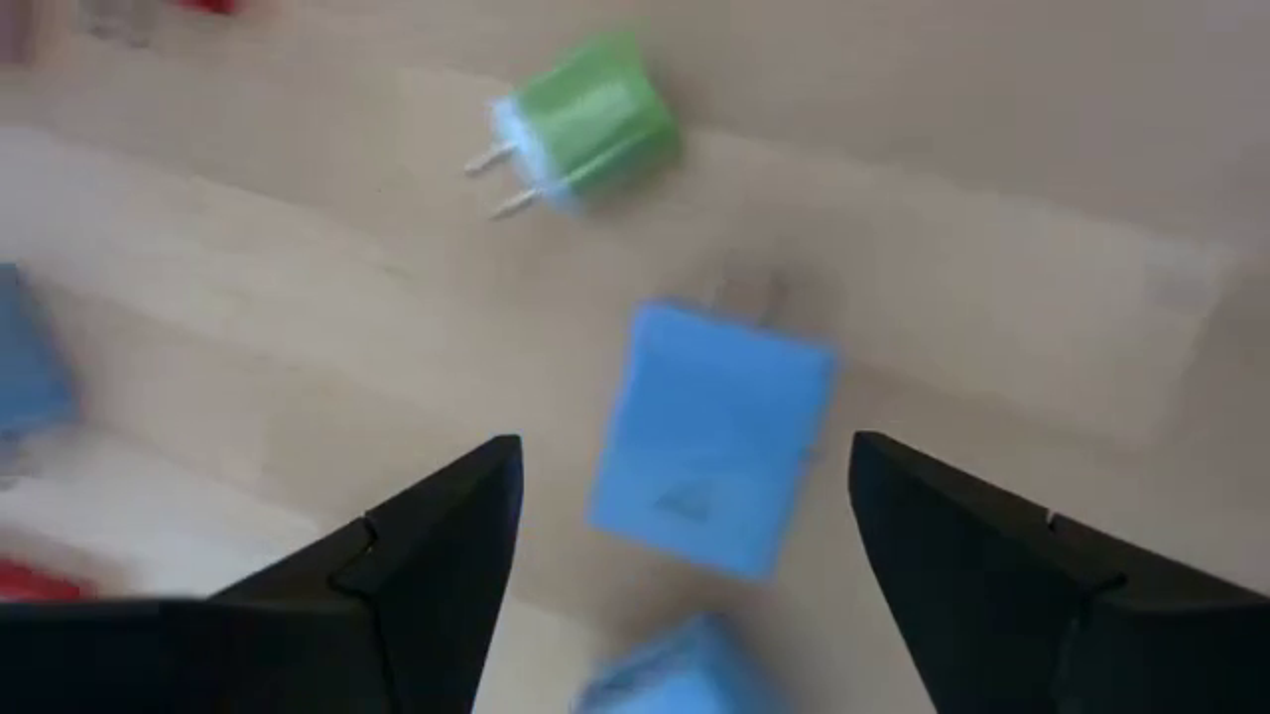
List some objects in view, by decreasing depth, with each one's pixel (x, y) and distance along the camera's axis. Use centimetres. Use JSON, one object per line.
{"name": "blue power adapter", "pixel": [713, 433], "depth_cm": 14.2}
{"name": "green power adapter", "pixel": [594, 121], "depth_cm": 14.0}

